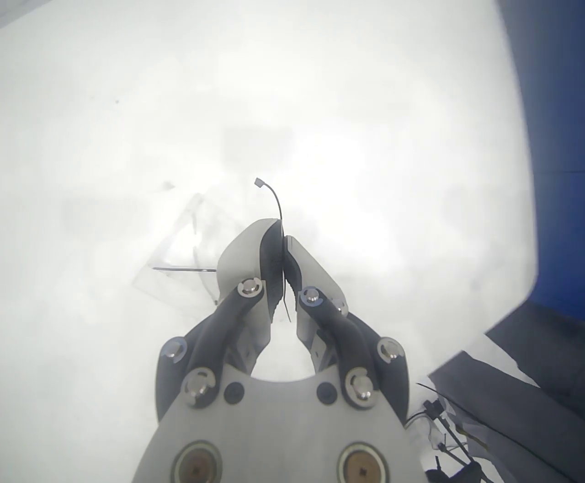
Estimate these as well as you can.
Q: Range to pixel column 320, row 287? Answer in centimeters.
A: 9.8cm.
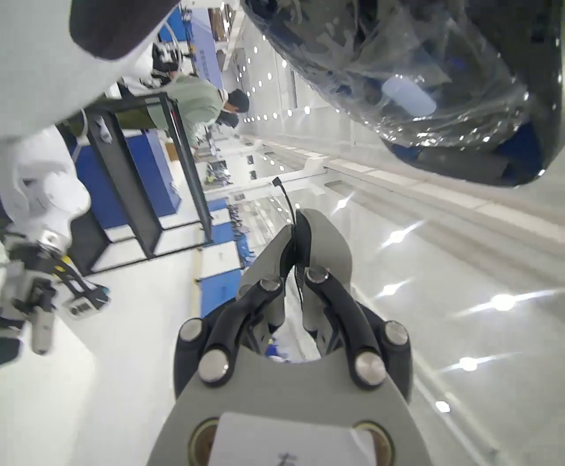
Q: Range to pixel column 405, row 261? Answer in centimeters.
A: 379.0cm.
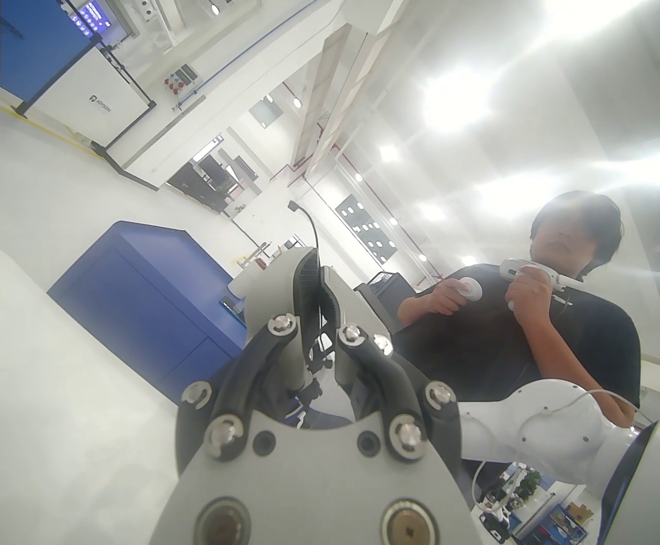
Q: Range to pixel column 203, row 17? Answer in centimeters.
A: 363.5cm.
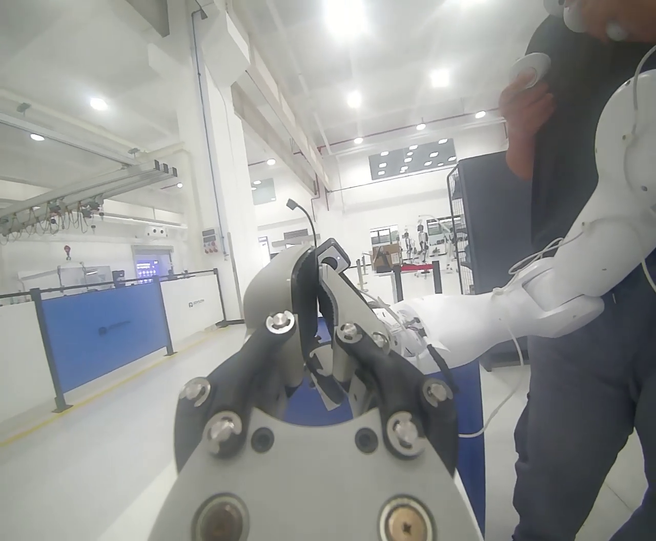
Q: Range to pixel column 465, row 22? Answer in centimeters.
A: 392.2cm.
